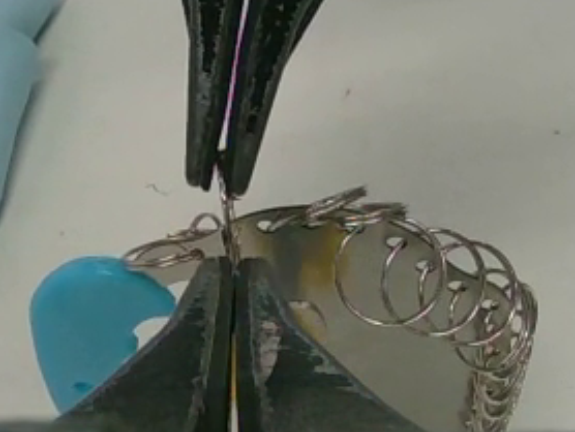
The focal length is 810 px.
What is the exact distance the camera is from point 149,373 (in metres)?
0.092

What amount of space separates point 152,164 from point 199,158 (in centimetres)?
28.9

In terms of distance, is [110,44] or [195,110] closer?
[195,110]

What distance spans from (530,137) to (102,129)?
0.245 m

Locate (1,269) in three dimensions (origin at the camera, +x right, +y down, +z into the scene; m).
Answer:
(-0.155, 0.029, 0.431)

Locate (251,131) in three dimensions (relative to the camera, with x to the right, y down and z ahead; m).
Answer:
(-0.007, -0.016, 0.152)

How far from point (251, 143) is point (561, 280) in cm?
19.5

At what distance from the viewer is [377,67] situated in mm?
416

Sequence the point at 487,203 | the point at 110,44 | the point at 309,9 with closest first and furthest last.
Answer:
1. the point at 309,9
2. the point at 487,203
3. the point at 110,44

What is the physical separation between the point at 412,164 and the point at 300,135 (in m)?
0.065

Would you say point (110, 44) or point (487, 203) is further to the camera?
point (110, 44)

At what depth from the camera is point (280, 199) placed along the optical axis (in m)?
0.385

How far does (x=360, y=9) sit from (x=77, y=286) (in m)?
0.315

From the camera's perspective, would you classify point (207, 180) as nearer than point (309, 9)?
No

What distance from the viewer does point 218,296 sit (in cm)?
12.2

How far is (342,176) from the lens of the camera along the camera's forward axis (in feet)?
1.249

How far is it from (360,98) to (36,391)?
0.211 meters

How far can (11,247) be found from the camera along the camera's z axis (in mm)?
440

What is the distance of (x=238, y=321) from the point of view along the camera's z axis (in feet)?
0.371

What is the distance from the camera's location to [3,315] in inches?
16.18

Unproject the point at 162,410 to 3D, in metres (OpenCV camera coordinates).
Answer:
(-0.013, 0.019, 0.082)

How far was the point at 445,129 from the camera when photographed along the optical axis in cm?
37.4

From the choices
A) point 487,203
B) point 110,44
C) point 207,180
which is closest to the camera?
point 207,180
